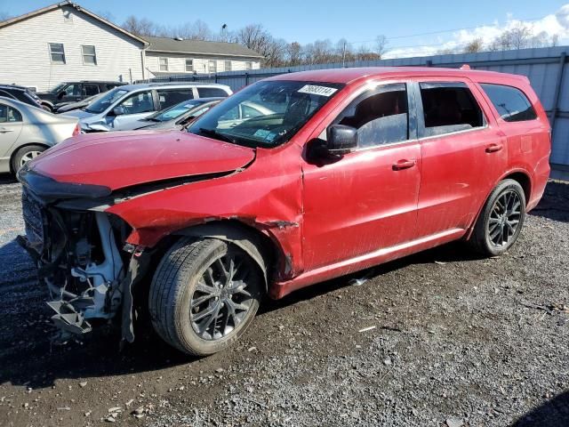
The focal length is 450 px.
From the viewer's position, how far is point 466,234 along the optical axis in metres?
4.51

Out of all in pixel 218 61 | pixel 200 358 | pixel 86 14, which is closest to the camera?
pixel 200 358

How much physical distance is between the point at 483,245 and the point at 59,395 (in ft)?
13.1

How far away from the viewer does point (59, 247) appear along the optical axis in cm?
290

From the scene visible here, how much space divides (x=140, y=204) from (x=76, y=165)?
2.00ft

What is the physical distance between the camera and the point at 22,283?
13.3 feet

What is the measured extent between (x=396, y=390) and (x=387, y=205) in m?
1.44

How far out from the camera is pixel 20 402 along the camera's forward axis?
261cm

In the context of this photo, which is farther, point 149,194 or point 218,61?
point 218,61

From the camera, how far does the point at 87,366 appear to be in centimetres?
296

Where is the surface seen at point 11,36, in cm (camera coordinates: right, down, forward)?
(-1654, -1073, 2725)

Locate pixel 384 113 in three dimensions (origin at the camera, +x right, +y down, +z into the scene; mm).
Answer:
(813, -813, 3658)

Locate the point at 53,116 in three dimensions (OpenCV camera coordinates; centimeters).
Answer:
(-442, -187, 863)

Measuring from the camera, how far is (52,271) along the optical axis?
9.71 ft

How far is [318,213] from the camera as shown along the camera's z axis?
3234 millimetres

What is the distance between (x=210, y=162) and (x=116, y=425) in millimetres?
1618

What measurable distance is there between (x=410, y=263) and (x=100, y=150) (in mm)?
3155

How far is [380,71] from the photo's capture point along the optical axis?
147 inches

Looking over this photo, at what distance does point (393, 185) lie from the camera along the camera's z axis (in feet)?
11.8

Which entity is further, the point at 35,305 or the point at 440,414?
the point at 35,305

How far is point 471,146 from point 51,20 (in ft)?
103

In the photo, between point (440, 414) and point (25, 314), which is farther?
point (25, 314)

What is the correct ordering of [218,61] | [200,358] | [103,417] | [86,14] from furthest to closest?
[218,61]
[86,14]
[200,358]
[103,417]
